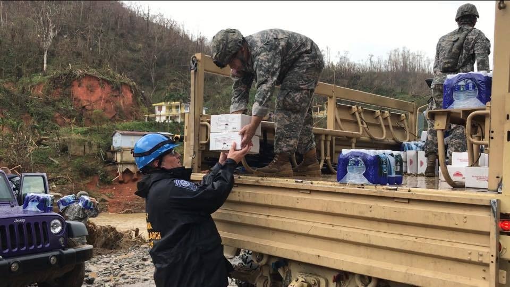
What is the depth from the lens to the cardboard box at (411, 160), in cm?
441.0
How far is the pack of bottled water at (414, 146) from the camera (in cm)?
553.9
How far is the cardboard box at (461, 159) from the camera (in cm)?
325.6
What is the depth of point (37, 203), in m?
4.660
